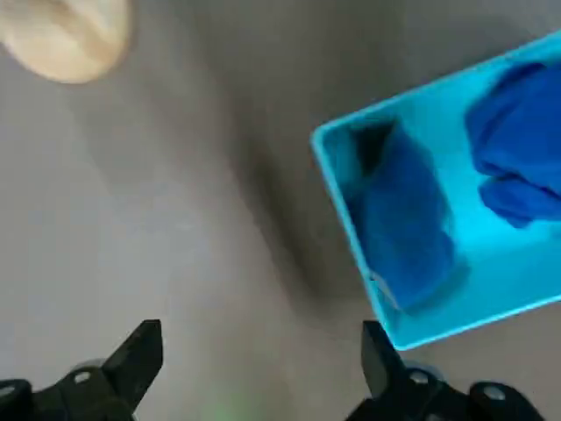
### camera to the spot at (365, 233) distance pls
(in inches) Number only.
13.9

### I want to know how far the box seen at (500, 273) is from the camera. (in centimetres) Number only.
39.0

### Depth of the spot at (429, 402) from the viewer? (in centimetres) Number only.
8.6

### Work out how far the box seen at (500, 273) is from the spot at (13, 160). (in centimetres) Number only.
59.2

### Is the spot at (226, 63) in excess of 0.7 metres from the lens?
No.

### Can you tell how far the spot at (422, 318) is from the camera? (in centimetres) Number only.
36.9

